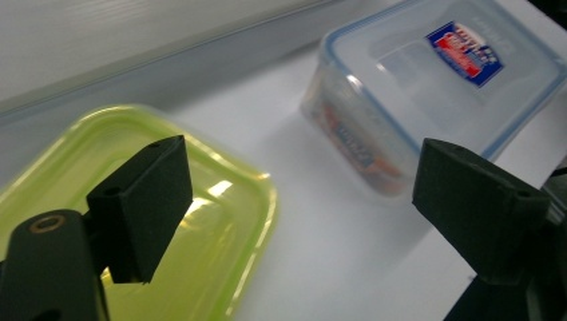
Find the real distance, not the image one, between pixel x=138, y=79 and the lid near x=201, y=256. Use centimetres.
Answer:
13.7
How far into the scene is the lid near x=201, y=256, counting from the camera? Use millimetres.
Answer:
173
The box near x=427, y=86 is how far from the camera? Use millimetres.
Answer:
182
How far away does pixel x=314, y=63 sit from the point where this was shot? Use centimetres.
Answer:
26.6
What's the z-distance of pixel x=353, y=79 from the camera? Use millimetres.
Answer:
172
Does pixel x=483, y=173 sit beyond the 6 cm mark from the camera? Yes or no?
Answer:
yes
